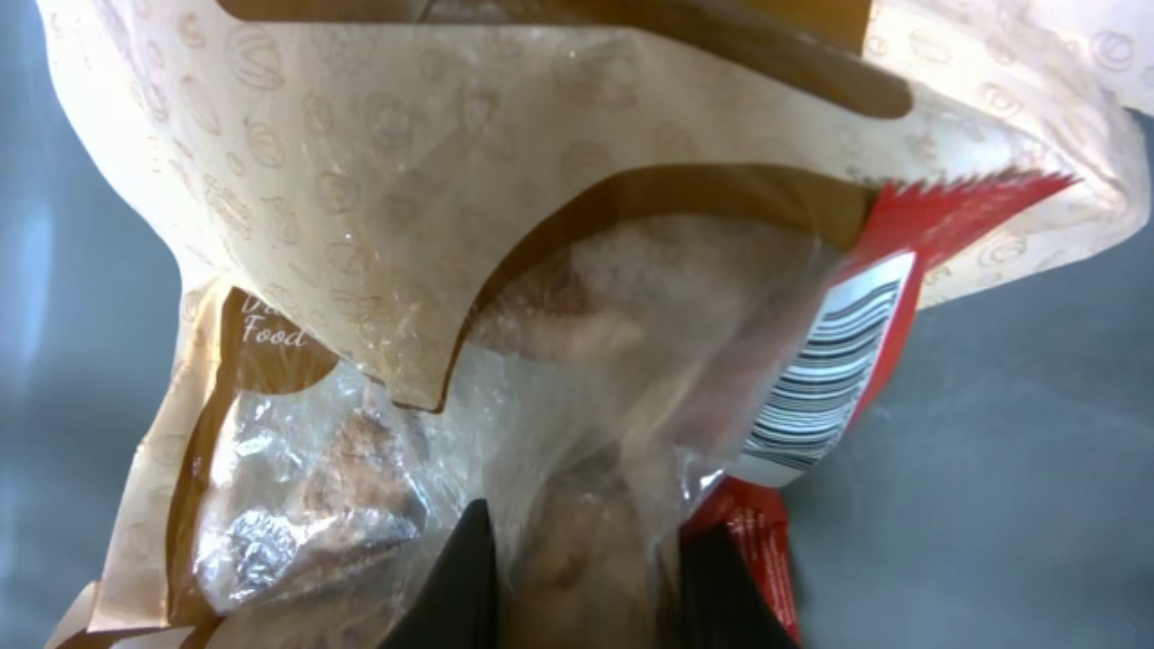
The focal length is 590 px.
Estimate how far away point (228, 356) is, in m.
0.107
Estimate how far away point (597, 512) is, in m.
0.073
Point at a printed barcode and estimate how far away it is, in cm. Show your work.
Position in the image: (815, 395)
Opposite edges: (778, 462), (894, 258)
Apparent size = √((894 − 778)² + (462 − 258)²) = 235 px
Real size ≈ 3.5 cm
Depth = focal length × real size / apparent size = 590 × 3.5 / 235 = 8.8 cm
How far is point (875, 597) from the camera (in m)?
0.100
